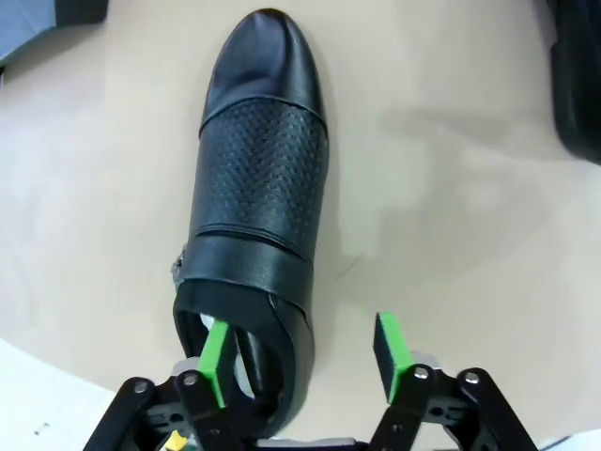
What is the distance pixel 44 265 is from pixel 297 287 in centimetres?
34.8

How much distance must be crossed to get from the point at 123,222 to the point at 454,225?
267mm

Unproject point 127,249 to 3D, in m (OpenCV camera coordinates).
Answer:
(-0.157, 0.015, 0.282)

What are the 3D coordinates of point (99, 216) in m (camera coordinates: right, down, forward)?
(-0.190, -0.015, 0.284)

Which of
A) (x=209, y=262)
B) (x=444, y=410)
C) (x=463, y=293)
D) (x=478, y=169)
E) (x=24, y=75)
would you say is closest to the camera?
(x=444, y=410)

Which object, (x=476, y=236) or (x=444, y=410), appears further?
(x=476, y=236)

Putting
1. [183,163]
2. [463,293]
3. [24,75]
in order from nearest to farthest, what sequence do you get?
[463,293] < [183,163] < [24,75]

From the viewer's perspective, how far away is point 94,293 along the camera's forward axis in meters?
0.311

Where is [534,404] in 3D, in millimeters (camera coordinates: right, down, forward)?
(204, 150, 220)

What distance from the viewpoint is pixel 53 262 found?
1.054 ft

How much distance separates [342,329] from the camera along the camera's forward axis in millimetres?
247

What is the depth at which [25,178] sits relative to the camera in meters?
0.307

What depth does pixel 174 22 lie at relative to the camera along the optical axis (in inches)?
8.70

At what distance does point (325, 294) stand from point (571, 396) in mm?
248

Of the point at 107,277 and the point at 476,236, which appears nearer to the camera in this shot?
the point at 476,236

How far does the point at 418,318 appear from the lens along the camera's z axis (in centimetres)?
23.0

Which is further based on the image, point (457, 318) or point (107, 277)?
point (107, 277)

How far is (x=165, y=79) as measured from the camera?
0.768 ft

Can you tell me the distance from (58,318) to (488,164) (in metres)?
0.478

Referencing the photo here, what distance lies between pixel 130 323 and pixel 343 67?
299 mm

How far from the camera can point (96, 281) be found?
30.5cm

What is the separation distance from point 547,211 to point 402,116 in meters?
0.119

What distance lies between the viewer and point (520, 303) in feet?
0.680
